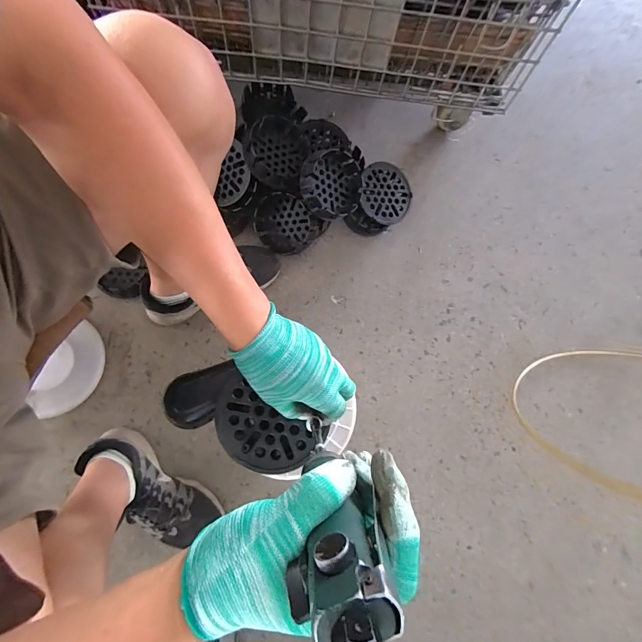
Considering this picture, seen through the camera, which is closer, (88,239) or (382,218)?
(88,239)

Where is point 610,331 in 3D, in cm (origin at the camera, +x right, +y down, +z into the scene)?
(65.6, 2.7, 78.9)

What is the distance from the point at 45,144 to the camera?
0.235 metres

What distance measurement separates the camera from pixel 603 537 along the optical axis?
671mm

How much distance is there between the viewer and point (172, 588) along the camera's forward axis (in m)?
0.202

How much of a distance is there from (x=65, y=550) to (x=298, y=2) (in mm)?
812

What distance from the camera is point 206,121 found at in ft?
1.034

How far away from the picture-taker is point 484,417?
720mm

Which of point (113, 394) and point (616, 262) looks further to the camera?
point (616, 262)

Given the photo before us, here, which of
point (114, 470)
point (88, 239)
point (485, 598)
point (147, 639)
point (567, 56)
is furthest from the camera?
point (567, 56)

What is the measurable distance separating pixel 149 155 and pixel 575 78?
1164mm

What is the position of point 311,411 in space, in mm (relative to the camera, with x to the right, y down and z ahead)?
(-12, 105, 387)

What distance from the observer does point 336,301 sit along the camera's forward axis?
767 mm

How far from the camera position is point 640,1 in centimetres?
99.0

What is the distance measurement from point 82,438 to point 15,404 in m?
0.318

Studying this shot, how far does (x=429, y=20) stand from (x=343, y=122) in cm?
31.4

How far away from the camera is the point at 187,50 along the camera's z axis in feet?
0.965

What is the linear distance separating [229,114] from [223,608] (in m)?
0.401

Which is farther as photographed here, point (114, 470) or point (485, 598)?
point (485, 598)

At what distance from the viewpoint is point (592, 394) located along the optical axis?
75.3 cm

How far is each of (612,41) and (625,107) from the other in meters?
0.212

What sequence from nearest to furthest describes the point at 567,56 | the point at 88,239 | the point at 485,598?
the point at 88,239
the point at 485,598
the point at 567,56

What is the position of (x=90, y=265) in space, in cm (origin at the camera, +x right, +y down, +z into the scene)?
(-25.8, -6.1, 37.7)
